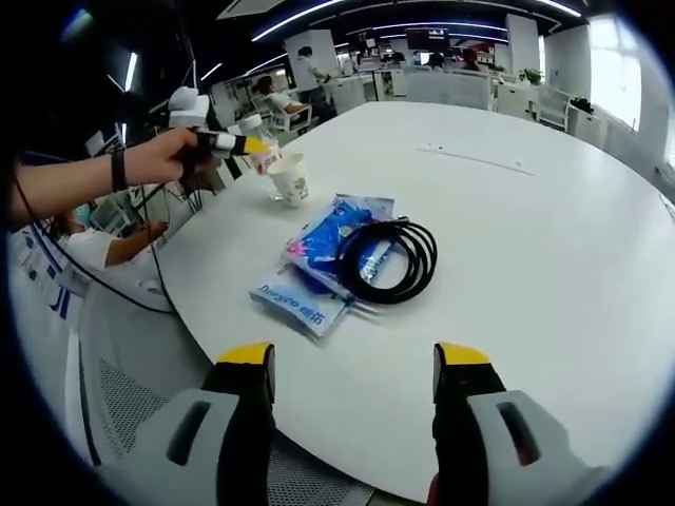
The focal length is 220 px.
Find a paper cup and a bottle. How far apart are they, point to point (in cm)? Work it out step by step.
Paper cup: at (287, 171), depth ≈ 33.4 cm
Bottle: at (251, 125), depth ≈ 32.3 cm
Gap in the image plane ≈ 11.5 cm
Depth gap = 33.4 - 32.3 = 1.1 cm
Total distance = √(gap in the image plane² + depth gap²) = √(11.5² + 1.1²) = 11.6 cm
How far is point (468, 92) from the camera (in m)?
0.784
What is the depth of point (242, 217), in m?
0.421
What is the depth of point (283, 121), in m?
2.287
